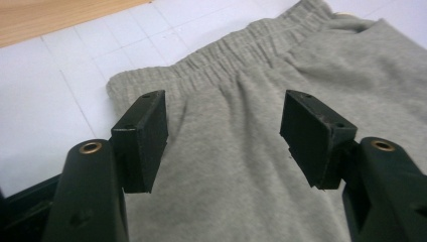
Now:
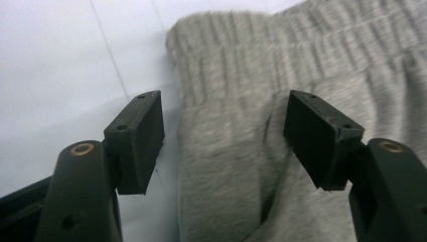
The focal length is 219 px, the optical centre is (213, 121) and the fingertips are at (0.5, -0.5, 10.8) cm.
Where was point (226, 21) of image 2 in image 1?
[135, 73]
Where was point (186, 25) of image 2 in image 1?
[114, 78]
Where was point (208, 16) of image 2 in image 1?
[126, 73]
